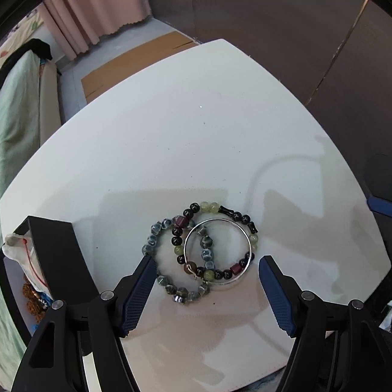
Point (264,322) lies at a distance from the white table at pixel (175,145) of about eighteen centimetres.
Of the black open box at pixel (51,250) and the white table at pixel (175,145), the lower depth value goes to the black open box.
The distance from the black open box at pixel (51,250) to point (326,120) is seventy-one centimetres.
